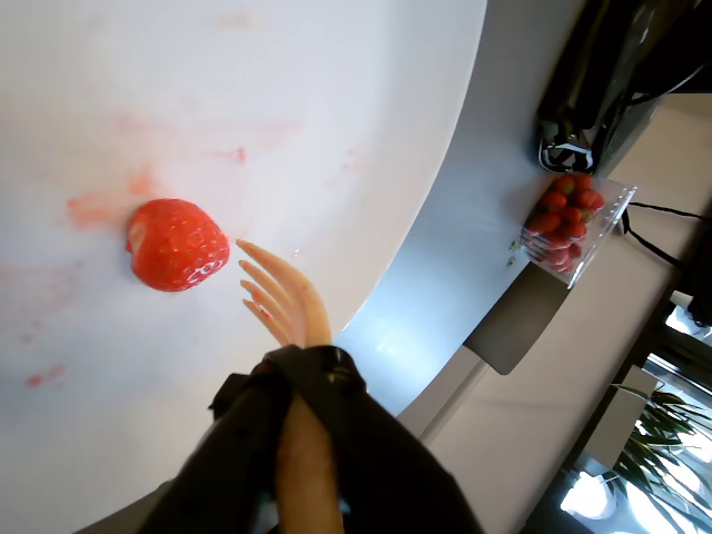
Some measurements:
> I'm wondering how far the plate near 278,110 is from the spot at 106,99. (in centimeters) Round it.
7 cm.
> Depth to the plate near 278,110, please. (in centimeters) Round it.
19 cm.
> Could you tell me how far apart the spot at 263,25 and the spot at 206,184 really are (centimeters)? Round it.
5 cm.
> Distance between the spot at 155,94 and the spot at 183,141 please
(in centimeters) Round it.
2 cm.
